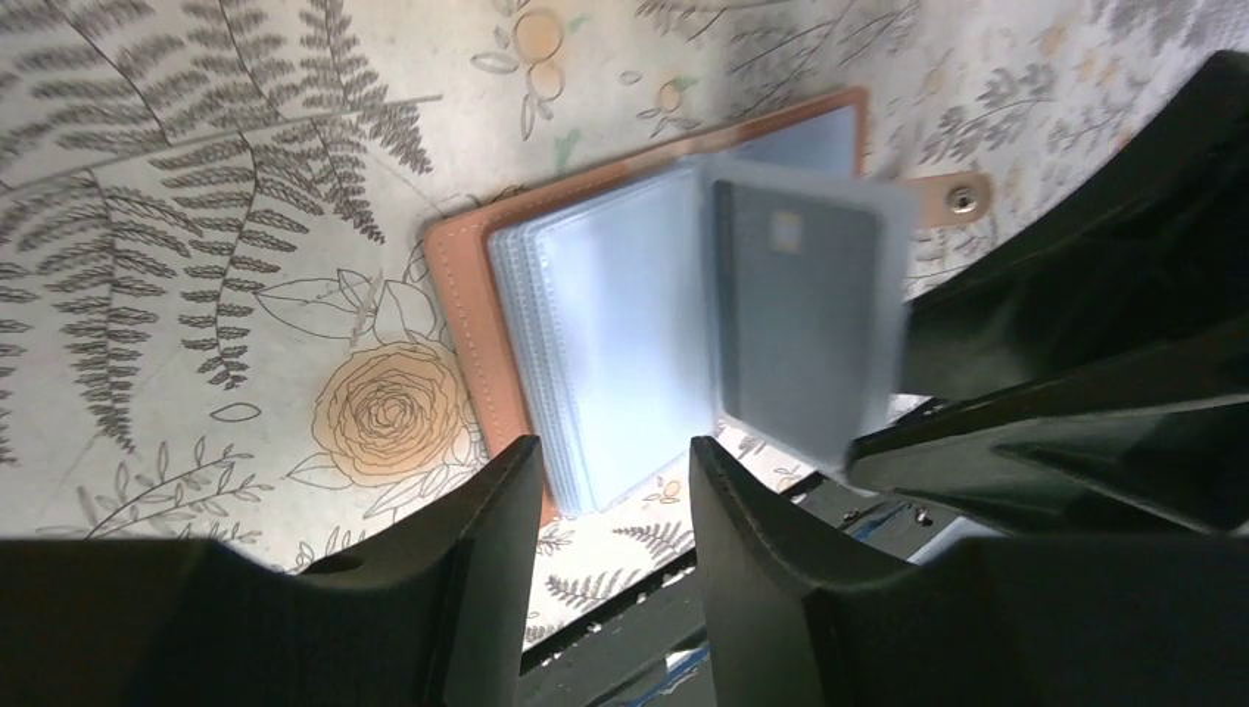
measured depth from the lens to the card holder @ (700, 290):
19.0cm
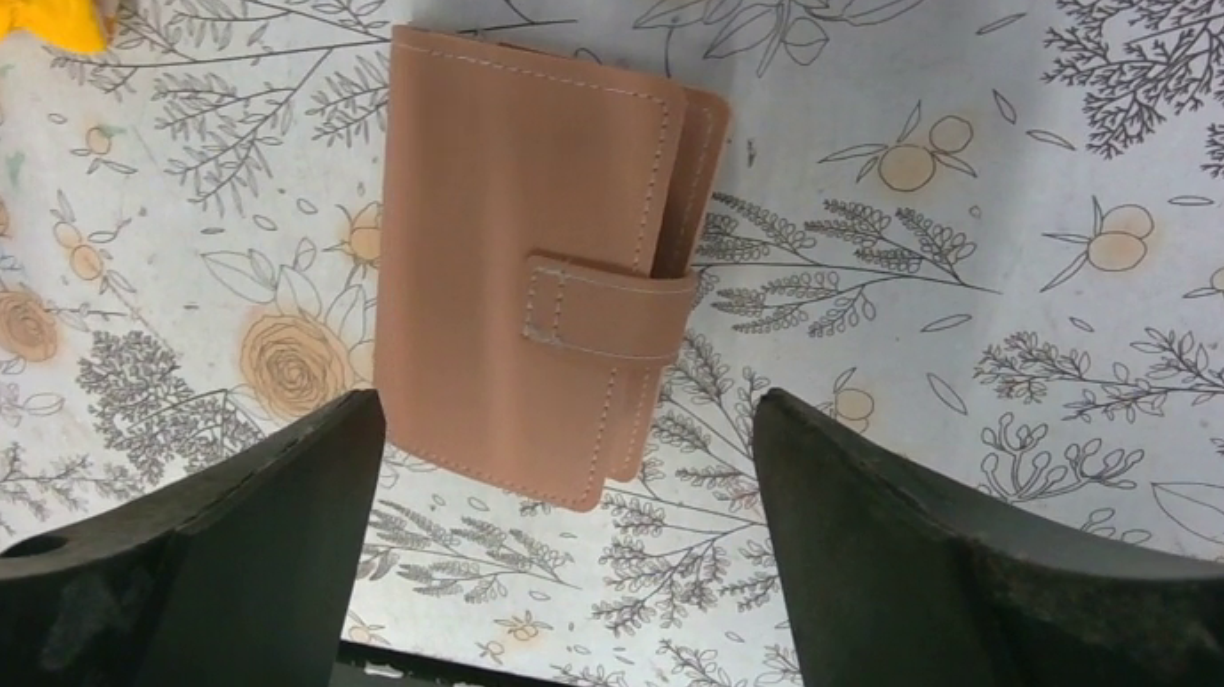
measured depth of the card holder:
16.0cm
